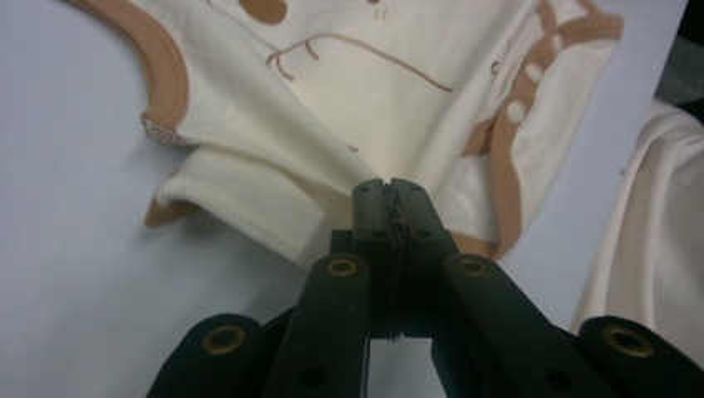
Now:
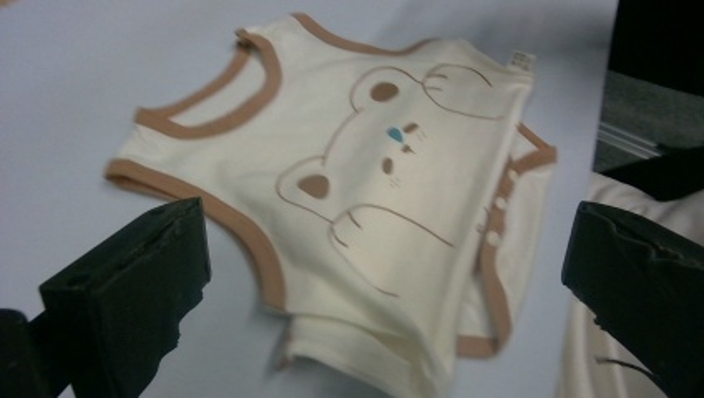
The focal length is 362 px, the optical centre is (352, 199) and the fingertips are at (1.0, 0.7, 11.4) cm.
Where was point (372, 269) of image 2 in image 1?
[325, 113]
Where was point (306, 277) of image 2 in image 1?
[222, 102]
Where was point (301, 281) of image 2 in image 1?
[213, 104]
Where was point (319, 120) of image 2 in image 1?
out of view
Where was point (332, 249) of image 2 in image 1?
[271, 75]
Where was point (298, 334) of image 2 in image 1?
[185, 169]
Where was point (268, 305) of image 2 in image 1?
[150, 121]
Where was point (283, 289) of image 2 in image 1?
[182, 108]
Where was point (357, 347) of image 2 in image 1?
[277, 201]
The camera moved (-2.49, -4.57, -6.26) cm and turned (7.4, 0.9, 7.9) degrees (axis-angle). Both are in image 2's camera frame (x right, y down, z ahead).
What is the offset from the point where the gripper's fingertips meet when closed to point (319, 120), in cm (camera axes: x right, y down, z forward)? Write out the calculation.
Match in image 1: out of view, so can't triangulate
Estimated depth ≈ 27.0 cm
Right of the camera = (x − centre x) × depth ÷ focal length = (319 − 352) × 27.0 ÷ 362 = -2.5 cm
Down from the camera = (y − centre y) × depth ÷ focal length = (120 − 199) × 27.0 ÷ 362 = -5.9 cm
Offset = (right, down, depth) − fingertips = (-2.5, -5.9, 27.0) − (1.0, 0.7, 11.4) = (-3.5, -6.6, 15.6) cm
Between the fingers? no
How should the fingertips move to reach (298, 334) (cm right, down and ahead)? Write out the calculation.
Match in image 1: (185, 169)
Lens distortion: small
With the camera's turn undone = (185, 169) rotated by (-7.4, -0.9, -7.9) degrees = (178, 239)
Parallax in x = 178 − 298 = -120 px
Pixels from centre = 178 − 352 = -174 px
Depth = (focal length × move right − pixels from centre × move ahead) ÷ parallax = (362 × (-2.49) − (-174) × (-6.26)) ÷ (-120) = (-901.38 − 1089.24) ÷ (-120) = -1990.62 ÷ (-120) = 16.6 cm
Right of the camera = (x − centre x) × depth ÷ focal length = (298 − 352) × 16.6 ÷ 362 = -2.5 cm
Down from the camera = (y − centre y) × depth ÷ focal length = (334 − 199) × 16.6 ÷ 362 = 6.2 cm
Offset = (right, down, depth) − fingertips = (-2.5, 6.2, 16.6) − (1.0, 0.7, 11.4) = (-3.5, 5.5, 5.2) cm
Between the fingers? no
